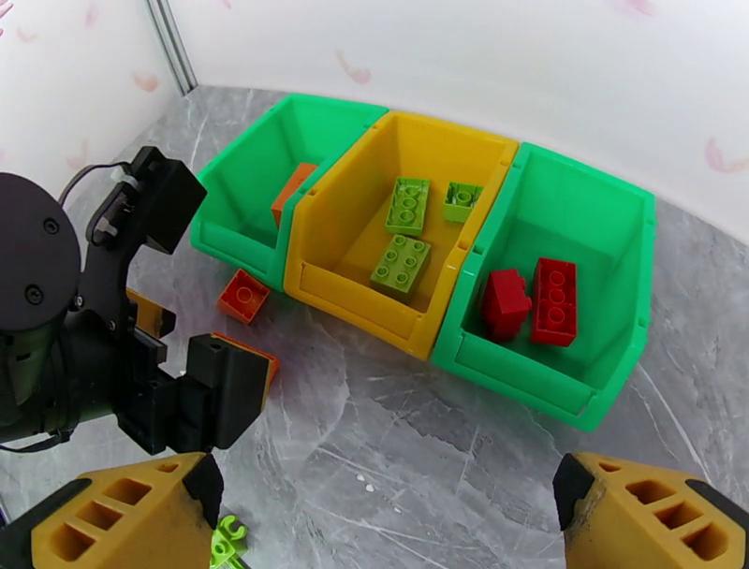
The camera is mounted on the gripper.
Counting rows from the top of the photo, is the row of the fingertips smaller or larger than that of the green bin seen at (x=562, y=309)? larger
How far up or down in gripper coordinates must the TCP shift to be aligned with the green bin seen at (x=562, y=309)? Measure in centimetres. down: 5.3 centimeters
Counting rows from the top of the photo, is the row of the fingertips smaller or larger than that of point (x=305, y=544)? smaller
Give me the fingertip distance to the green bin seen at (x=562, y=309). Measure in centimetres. about 22.3 centimeters
